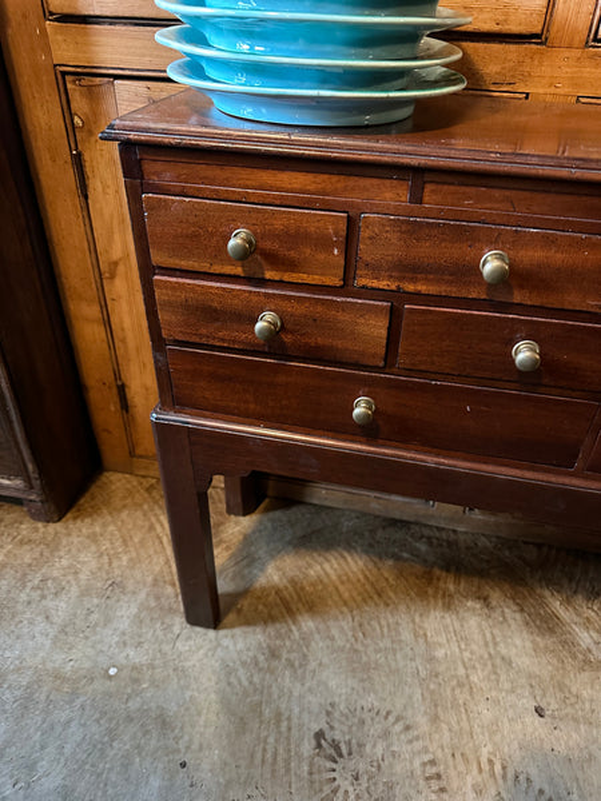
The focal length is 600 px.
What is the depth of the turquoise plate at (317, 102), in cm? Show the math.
Edge pixels: (170, 77), (465, 87)
Actual size ≈ 35.5 cm
Size in the image = sqrt((465 - 170)^2 + (87 - 77)^2) = 295 px
Distance from the camera = focal length * actual size / size in the image = 600 * 35.5 / 295 = 72.2 cm
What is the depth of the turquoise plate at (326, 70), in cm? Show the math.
Edge pixels: (154, 39), (461, 56)
Actual size ≈ 35.6 cm
Size in the image = sqrt((461 - 154)^2 + (56 - 39)^2) = 307 px
Distance from the camera = focal length * actual size / size in the image = 600 * 35.6 / 307 = 69.6 cm
